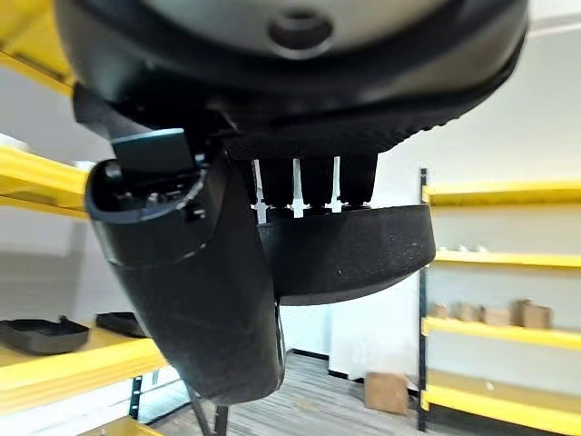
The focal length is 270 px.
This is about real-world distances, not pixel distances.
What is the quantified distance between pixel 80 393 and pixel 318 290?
0.675 meters

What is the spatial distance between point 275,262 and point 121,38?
6.3cm

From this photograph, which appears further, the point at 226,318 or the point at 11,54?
the point at 11,54

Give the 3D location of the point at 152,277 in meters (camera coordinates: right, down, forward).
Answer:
(-0.030, 0.011, 0.060)

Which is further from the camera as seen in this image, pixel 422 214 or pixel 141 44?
pixel 422 214

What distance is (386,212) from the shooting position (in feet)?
0.291

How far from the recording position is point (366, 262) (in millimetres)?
86

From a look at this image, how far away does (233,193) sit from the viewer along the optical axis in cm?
6.5

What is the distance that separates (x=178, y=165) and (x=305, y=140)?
0.103 ft

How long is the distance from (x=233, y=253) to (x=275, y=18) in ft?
0.152

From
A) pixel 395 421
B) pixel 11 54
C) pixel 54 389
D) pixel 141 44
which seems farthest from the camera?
pixel 395 421

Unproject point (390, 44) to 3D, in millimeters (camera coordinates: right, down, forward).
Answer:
(17, -31, 46)

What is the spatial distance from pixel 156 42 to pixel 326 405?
6.272ft

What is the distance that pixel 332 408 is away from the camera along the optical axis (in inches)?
62.14

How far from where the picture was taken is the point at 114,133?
57mm

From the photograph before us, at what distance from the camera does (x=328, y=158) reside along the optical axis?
0.097m

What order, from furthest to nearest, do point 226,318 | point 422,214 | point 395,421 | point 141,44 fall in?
point 395,421
point 422,214
point 226,318
point 141,44

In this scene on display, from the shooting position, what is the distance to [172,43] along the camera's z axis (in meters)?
0.046

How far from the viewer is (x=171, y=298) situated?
0.211 feet

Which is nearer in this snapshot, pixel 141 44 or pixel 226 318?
pixel 141 44

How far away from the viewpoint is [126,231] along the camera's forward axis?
0.054m

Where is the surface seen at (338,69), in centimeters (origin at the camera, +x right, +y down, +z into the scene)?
(0.9, -2.9, 5.0)

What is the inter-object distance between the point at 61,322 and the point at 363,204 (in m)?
0.885
